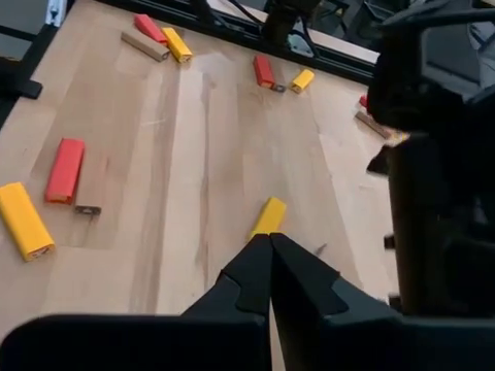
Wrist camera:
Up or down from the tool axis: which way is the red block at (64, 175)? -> Down.
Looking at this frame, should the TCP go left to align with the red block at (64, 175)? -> Yes.
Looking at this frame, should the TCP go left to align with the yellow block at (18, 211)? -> Yes.
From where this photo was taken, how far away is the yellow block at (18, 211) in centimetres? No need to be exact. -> ~29 cm.
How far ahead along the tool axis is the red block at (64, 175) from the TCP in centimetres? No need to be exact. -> ~22 cm.
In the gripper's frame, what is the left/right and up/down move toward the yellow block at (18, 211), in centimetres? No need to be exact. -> Left by 21 cm, down by 7 cm.
